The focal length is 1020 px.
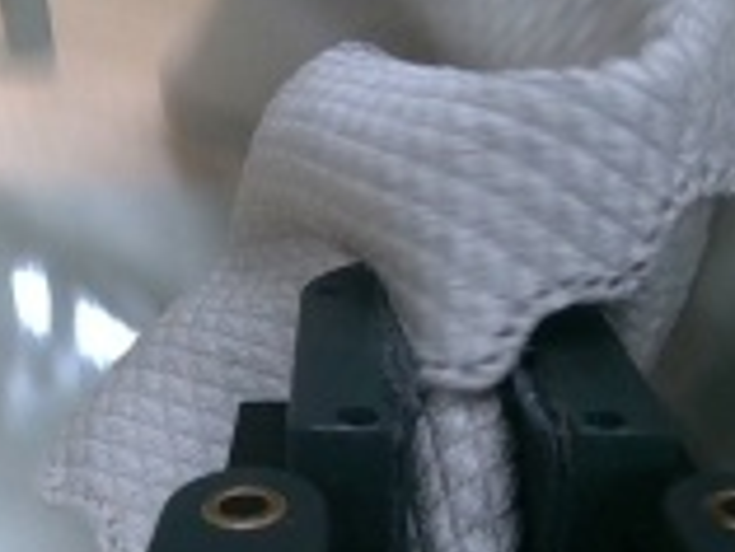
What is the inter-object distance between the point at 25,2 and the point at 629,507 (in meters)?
0.16

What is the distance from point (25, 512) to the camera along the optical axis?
0.15m

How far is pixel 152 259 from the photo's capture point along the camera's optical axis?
0.578ft

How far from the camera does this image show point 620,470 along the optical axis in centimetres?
7.8

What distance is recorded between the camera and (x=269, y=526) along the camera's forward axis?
6.9 centimetres

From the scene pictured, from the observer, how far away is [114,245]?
0.18 m

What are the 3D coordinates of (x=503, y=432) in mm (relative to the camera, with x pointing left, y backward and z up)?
(-12, -92, -14)

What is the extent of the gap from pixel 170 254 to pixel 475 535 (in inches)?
4.06

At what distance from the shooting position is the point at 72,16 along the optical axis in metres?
0.20

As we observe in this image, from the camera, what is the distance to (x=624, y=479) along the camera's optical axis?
78 mm

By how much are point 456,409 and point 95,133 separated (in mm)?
116

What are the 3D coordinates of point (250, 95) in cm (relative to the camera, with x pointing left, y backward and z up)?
(2.2, -19.6, 3.4)

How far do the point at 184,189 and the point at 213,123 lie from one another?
1.6 centimetres

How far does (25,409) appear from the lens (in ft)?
0.52

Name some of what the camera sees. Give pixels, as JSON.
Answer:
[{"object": "bunched white quilted cloth", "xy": [489, 198]}]
